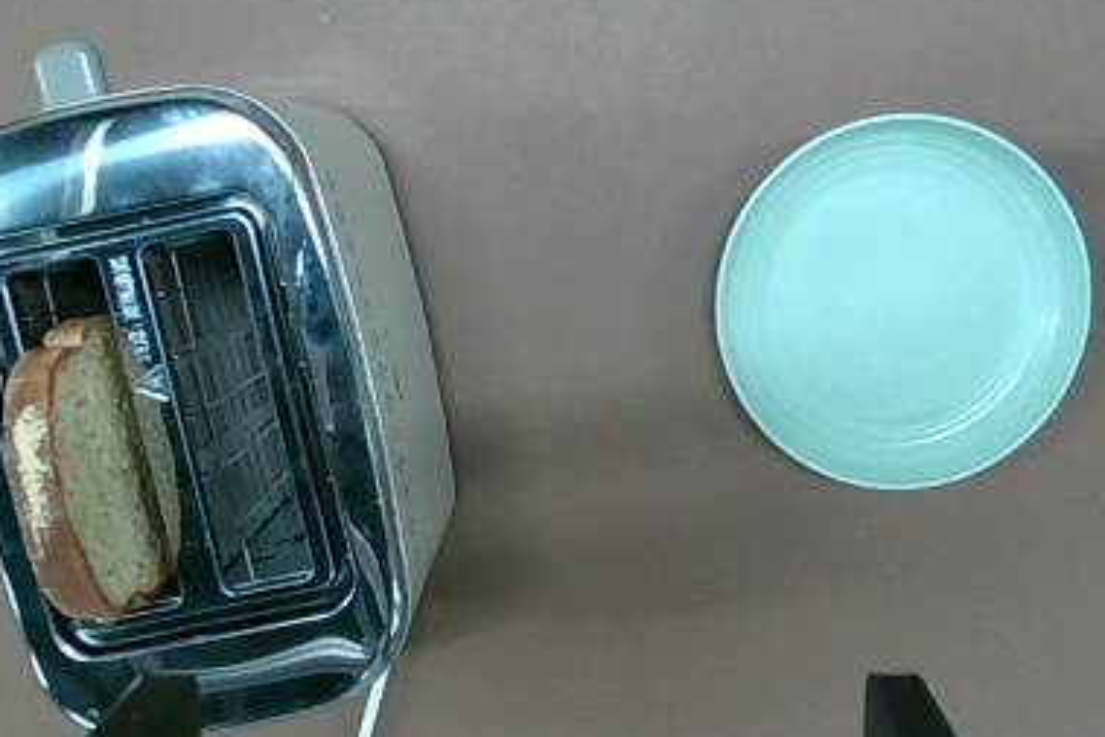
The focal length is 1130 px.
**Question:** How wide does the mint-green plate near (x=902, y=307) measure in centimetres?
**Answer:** 19.9

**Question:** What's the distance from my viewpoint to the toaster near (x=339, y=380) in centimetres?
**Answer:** 42.7

